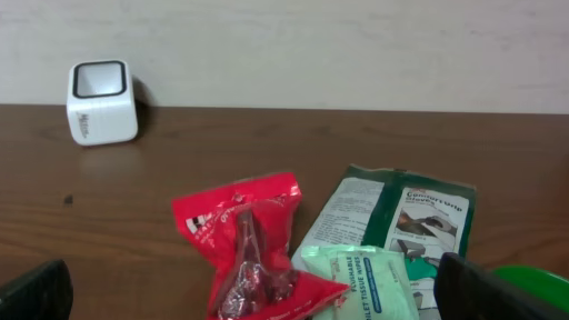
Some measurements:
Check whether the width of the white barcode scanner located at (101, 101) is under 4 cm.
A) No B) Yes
A
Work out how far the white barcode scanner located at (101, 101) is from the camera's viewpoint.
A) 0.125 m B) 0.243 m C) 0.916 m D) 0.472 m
D
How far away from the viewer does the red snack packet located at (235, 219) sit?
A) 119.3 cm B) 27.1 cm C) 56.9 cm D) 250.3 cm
B
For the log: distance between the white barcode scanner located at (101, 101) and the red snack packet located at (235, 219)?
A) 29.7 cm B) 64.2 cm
A
